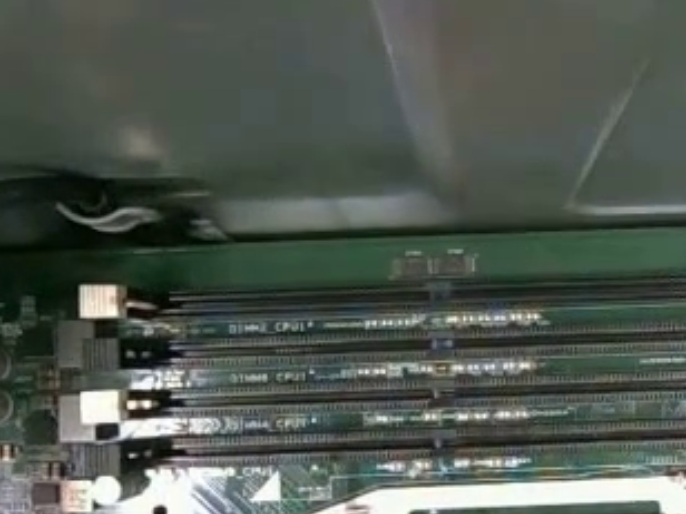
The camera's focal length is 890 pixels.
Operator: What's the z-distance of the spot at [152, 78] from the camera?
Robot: around 107 millimetres
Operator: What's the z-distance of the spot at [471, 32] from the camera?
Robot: around 88 millimetres
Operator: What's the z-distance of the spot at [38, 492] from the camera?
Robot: around 194 millimetres
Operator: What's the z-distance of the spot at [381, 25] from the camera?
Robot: around 88 millimetres
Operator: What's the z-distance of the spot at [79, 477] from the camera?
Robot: around 194 millimetres
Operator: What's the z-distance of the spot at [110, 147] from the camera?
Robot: around 140 millimetres
